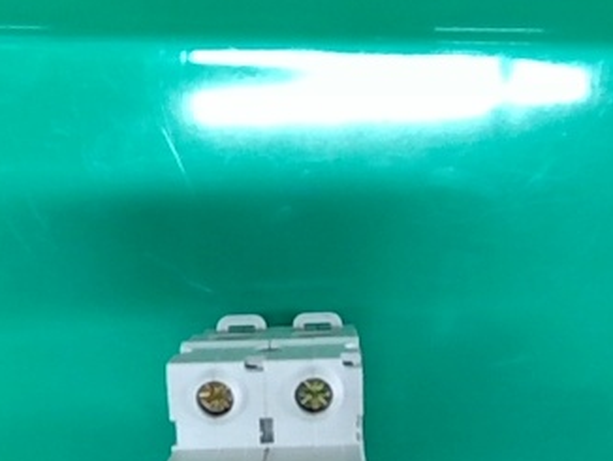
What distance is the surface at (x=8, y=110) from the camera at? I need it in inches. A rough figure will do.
The depth is 7 in.
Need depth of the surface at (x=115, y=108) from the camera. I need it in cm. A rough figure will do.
The depth is 17 cm.
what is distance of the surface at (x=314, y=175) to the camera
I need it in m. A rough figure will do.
Looks like 0.17 m.
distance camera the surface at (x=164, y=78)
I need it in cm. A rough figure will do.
17 cm, roughly.
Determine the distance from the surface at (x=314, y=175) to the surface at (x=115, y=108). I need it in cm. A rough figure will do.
roughly 5 cm
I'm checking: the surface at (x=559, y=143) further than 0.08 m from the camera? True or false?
true
